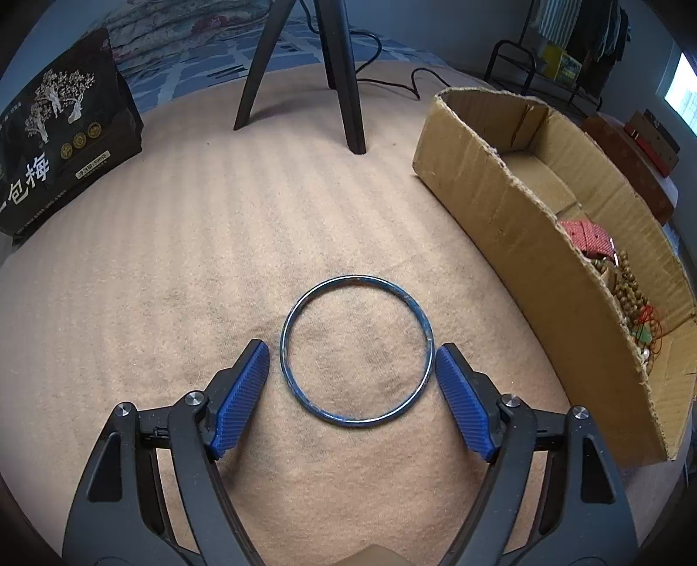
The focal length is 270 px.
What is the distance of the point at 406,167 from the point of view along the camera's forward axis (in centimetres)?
18.6

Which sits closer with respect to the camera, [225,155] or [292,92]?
[225,155]

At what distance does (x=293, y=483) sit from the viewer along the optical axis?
8.6 cm

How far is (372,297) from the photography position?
13.1 cm

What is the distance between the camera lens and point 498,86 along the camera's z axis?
124.0 cm

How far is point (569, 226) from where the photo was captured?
95 millimetres

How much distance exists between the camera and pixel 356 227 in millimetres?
153

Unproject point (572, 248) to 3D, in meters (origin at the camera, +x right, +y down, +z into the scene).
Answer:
(0.087, -0.010, 0.077)

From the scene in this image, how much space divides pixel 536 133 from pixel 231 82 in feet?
1.212

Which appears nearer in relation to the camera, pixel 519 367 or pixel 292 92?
pixel 519 367

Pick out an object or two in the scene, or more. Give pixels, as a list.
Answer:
- thin blue metal bangle [356, 349]

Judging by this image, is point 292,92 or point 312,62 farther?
point 312,62

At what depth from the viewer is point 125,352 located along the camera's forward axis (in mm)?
104

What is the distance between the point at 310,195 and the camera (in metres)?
0.164

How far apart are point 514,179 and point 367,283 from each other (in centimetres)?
8.6

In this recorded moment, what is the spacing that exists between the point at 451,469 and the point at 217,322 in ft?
0.429

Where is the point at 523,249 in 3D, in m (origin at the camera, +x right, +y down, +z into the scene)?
(0.083, -0.012, 0.108)

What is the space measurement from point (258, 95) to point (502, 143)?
0.259 meters
